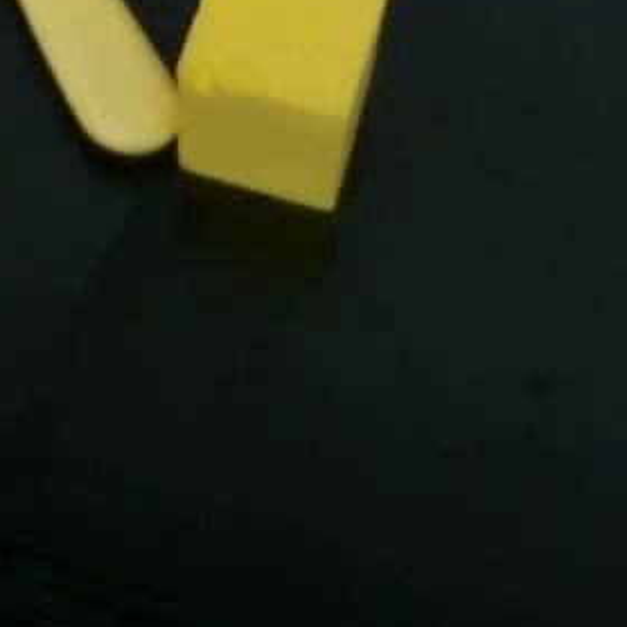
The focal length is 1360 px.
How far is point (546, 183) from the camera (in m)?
0.314
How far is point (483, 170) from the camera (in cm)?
31.3
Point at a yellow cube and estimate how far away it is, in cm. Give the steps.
Location: (274, 66)
Opposite edges: (186, 45), (364, 96)
Apparent size = √((364 - 186)² + (96 - 45)²) = 185 px
True size ≈ 3.6 cm
Distance from the camera = focal length · true size / apparent size = 1360 · 3.6 / 185 = 26.5 cm
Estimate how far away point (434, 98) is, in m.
0.318
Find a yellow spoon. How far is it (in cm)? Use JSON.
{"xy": [120, 89], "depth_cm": 29.8}
